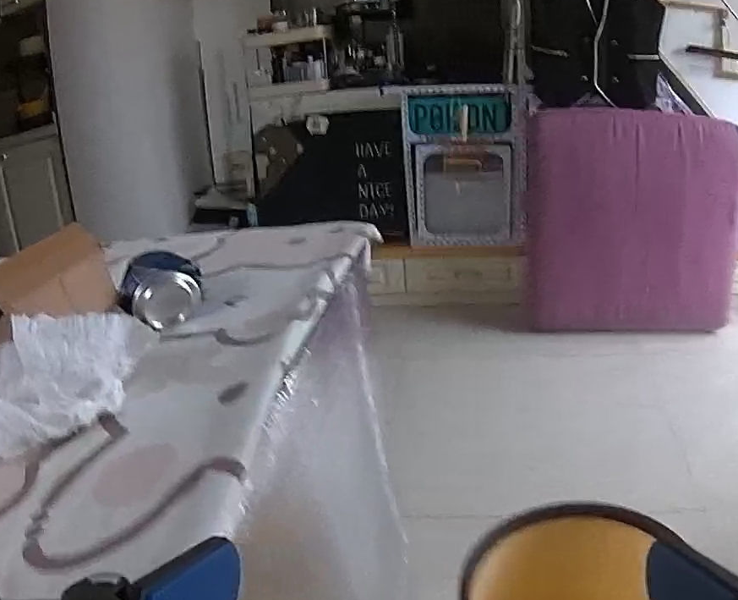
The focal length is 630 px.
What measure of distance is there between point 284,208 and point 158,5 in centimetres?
105.2

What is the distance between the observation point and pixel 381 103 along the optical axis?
2.22 metres

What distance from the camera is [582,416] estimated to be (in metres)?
1.68

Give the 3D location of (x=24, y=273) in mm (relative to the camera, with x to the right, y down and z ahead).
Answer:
(-291, -31, 475)

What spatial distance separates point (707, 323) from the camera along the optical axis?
201.1 cm

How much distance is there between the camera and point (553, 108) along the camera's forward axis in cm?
197.2

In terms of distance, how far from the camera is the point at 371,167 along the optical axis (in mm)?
2336

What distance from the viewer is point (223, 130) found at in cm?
273.6

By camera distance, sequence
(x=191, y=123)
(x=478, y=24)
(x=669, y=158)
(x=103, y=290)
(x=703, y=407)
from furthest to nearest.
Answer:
(x=191, y=123) → (x=478, y=24) → (x=669, y=158) → (x=703, y=407) → (x=103, y=290)

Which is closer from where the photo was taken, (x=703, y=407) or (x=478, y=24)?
(x=703, y=407)

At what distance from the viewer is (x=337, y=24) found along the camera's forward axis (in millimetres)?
2265

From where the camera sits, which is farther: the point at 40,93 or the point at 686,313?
the point at 40,93

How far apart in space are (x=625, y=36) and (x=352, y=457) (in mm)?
1805

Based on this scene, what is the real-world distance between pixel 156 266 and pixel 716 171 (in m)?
1.87

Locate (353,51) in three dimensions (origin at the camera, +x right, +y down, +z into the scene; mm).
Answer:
(-78, -947, 2278)

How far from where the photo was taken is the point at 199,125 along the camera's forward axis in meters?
2.74

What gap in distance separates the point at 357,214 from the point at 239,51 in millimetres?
964
